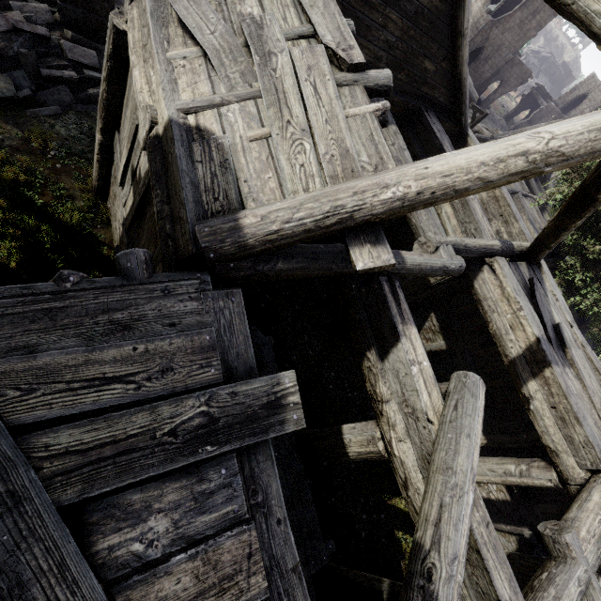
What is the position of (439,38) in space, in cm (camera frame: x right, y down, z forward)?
(302, -569, 654)

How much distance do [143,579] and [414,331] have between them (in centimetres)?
365

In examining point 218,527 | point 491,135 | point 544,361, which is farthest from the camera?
point 491,135

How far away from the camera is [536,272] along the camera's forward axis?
304 inches

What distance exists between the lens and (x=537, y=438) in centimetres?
830

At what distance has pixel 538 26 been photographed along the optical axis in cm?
3262

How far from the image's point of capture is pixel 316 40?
3953mm

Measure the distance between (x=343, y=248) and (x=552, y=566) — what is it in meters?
5.03

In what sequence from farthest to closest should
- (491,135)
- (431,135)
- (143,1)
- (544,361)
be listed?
(491,135)
(431,135)
(544,361)
(143,1)

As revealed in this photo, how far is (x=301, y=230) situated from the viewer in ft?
9.36

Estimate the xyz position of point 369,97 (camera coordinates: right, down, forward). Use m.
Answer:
(0.91, -2.67, 3.95)

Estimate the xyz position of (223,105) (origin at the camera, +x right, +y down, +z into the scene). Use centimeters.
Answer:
(-92, -232, 358)

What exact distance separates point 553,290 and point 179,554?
9505mm

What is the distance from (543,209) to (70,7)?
3038 cm

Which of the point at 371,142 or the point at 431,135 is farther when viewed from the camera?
the point at 431,135

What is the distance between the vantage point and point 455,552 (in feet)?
8.63

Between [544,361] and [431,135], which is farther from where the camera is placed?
[431,135]

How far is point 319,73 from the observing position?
3.60m

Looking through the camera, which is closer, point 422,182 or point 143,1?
point 422,182

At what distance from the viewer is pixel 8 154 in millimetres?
7453

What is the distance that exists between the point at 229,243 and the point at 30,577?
2.51 metres

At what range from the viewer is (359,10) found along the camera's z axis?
18.3 ft

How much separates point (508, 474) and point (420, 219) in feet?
19.6
